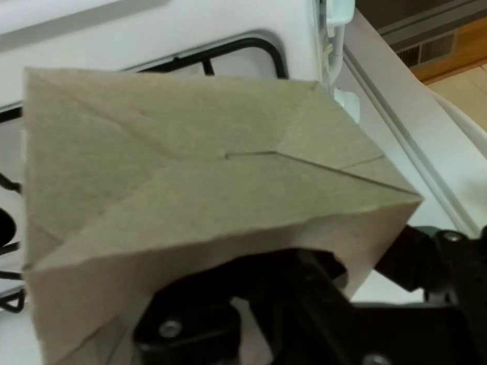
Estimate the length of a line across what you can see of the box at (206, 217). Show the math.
Real size ≈ 11.2 cm
Edges: (27, 217), (408, 217)
Apparent size = 408 − 27 = 381 px
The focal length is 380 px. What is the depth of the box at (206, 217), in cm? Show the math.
Distance = focal length × real size / apparent size = 380 × 11.2 / 381 = 11.2 cm
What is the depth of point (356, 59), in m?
0.66
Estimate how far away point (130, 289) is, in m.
0.10
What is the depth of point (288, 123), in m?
0.15
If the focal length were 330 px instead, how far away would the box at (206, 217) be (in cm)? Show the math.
Distance = focal length × real size / apparent size = 330 × 11.2 / 381 = 9.7 cm
